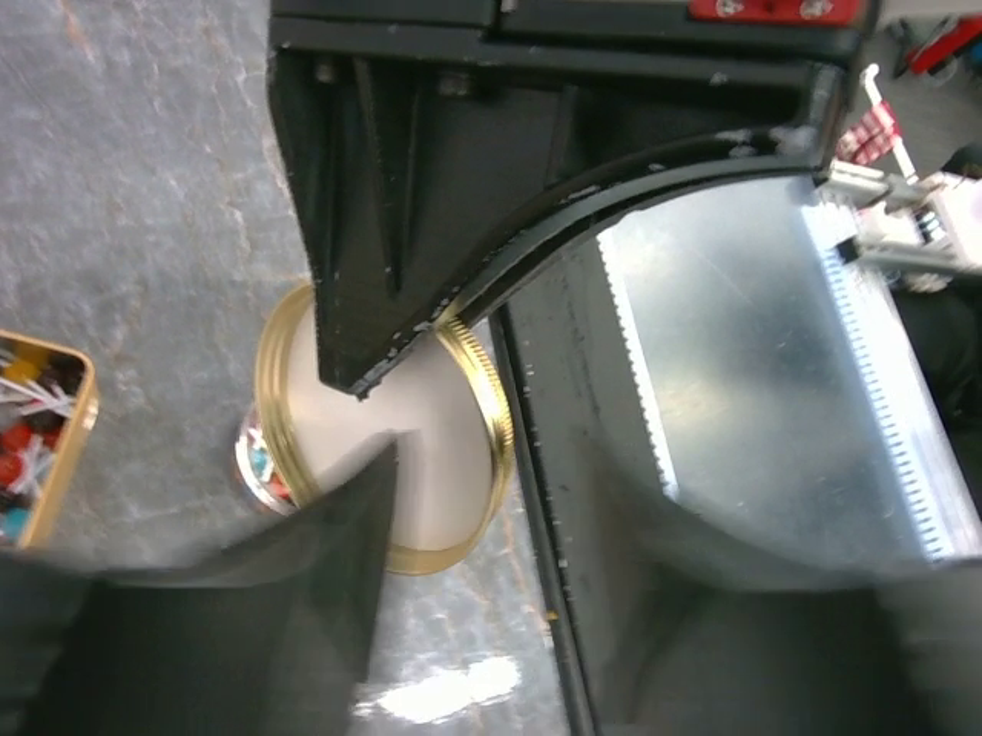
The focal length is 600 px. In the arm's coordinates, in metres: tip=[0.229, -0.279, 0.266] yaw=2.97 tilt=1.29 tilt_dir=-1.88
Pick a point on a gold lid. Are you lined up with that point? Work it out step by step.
Gold lid: pixel (493, 391)
Going straight down, the gripper lands at: (493, 445)
Error right in the picture ≈ -0.003 m
Error up in the picture ≈ 0.011 m
Picture right, in the arm's axes = (cos(yaw), sin(yaw)) = (cos(2.97), sin(2.97)) = (-0.985, 0.171)
Picture up, in the arm's axes = (-sin(yaw), cos(yaw)) = (-0.171, -0.985)
Move = error right × picture right + error up × picture up = -0.003 × (-0.985, 0.171) + 0.011 × (-0.171, -0.985) = (0.001, -0.011) m
Goal = tip + move = (0.229, -0.279) + (0.001, -0.011) = (0.230, -0.290) m
Distance to move = √(0.001² + (-0.011)²) = 0.011 m
Lined up (within 0.02 m)? 0.011 < 0.02, so yes
